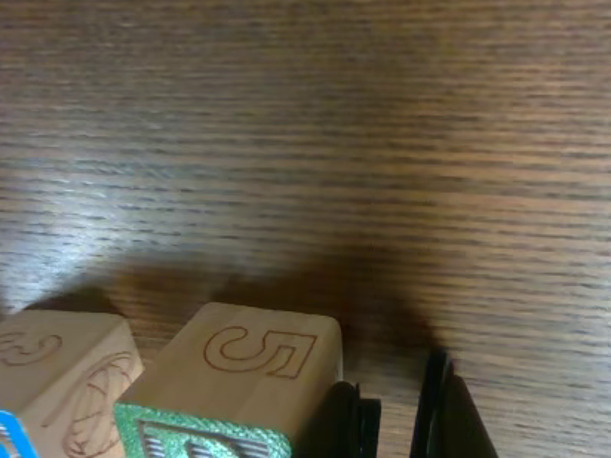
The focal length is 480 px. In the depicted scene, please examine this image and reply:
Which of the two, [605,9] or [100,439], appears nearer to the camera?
[605,9]

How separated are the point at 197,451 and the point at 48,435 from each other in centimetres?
3.2

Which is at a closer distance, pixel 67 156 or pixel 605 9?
pixel 605 9

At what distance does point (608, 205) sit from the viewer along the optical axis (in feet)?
0.235

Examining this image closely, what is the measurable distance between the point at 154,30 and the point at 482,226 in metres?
0.065

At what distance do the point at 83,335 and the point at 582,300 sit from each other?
101 mm

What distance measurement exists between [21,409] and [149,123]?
0.055 meters

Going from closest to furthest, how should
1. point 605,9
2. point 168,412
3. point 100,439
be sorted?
point 605,9, point 168,412, point 100,439

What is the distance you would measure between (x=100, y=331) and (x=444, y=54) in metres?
0.090

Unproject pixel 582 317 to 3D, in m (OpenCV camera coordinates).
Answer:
(0.050, 0.016, 0.081)

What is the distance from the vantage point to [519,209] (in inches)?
3.02

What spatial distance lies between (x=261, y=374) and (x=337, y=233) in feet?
0.093

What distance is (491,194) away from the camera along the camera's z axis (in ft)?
0.254

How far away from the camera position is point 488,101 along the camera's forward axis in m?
0.072

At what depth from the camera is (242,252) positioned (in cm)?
9.8

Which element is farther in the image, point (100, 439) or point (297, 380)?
point (100, 439)

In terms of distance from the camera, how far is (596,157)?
70 millimetres

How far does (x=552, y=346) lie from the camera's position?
0.085 meters

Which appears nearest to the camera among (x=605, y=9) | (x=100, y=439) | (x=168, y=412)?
(x=605, y=9)

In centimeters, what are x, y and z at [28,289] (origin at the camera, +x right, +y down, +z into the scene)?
(-6.4, 1.4, 12.1)

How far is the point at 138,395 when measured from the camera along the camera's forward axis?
8.6 cm

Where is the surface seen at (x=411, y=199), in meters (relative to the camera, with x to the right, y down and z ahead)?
(0.019, -0.005, 0.082)

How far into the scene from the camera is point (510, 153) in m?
0.074
